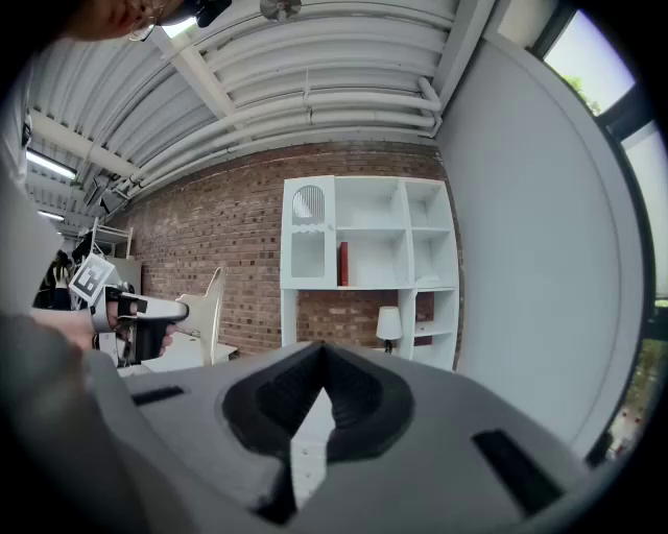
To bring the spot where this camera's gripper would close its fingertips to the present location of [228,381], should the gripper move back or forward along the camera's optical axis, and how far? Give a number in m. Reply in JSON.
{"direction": "back", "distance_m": 0.056}

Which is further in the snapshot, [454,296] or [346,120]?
[346,120]

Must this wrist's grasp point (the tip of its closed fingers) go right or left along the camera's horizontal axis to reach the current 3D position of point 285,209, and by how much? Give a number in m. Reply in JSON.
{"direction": "left", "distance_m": 0.232}

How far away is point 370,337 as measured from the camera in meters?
1.049

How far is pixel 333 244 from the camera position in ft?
2.632

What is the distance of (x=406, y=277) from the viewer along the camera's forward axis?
0.809 m

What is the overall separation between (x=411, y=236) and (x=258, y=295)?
3.689ft

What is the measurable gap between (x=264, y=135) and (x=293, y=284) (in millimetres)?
1478

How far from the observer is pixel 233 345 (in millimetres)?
1133

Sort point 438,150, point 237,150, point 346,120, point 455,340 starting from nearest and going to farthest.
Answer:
1. point 455,340
2. point 346,120
3. point 438,150
4. point 237,150

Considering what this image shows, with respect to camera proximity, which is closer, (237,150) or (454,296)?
(454,296)

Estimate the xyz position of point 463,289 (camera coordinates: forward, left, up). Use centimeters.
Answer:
(102.3, -108.1, -18.5)

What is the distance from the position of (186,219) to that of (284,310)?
1512 mm

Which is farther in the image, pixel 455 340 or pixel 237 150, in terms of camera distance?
pixel 237 150

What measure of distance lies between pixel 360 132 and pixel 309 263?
1273mm

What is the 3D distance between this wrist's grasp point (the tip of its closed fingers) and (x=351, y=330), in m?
1.053

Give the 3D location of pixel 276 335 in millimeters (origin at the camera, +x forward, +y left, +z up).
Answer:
(1116, 395, -527)

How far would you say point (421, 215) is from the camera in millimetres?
1032

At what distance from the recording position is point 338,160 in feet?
3.895

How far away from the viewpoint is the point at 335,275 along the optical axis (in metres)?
0.787

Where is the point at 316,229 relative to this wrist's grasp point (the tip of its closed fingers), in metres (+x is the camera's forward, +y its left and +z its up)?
(0.710, 0.052, 0.244)

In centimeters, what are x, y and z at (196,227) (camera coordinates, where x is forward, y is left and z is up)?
(125.9, 127.8, 37.4)

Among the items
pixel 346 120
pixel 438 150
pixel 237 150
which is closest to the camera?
pixel 346 120

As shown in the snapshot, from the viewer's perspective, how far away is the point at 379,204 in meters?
1.050

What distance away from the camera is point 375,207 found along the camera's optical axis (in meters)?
1.051

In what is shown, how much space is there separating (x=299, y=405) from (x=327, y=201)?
0.867 meters

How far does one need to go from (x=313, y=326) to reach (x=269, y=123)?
5.417ft
